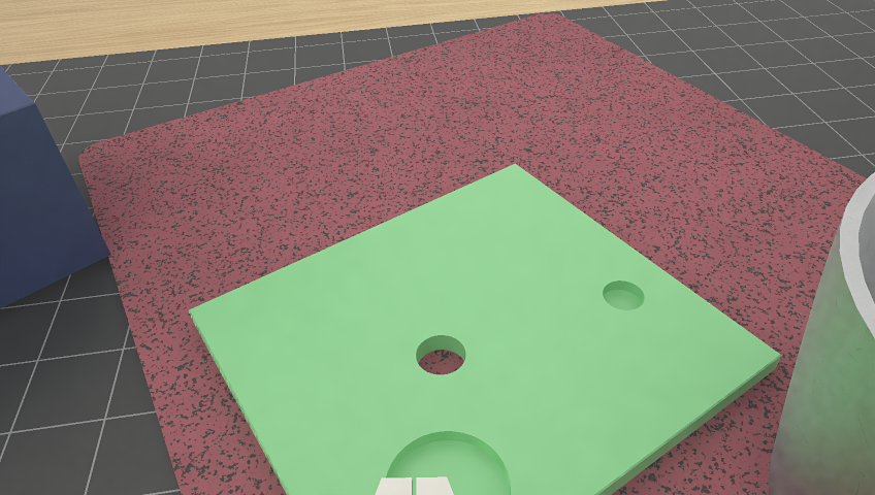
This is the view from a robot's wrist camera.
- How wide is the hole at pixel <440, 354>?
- 0.018 m
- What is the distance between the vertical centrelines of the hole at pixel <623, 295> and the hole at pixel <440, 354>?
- 0.077 m
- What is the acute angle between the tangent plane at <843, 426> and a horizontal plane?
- 84°
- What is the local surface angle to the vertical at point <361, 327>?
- 90°
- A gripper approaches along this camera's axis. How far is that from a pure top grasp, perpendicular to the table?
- 48°
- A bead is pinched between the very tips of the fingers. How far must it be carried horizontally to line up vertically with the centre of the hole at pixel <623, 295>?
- 0.135 m
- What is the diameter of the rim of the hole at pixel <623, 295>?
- 0.016 m
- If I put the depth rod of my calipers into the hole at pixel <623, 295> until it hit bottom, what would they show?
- 0.005 m
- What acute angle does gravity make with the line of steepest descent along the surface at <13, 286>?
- 0°
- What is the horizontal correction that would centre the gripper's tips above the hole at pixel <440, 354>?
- 0.084 m
